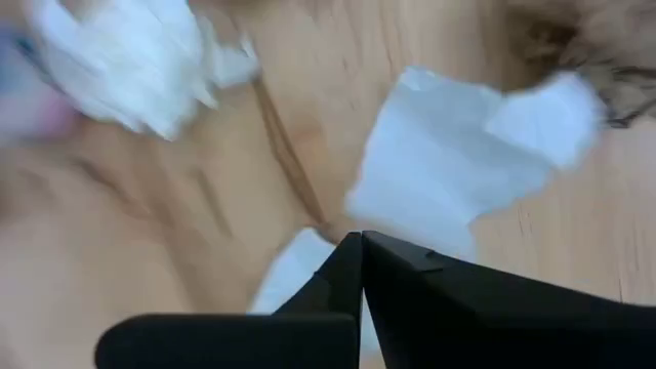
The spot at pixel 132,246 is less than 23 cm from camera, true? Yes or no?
yes
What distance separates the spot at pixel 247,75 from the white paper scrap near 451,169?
10.1 cm
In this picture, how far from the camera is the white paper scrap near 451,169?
15.7 cm
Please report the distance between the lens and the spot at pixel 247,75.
13.6 cm
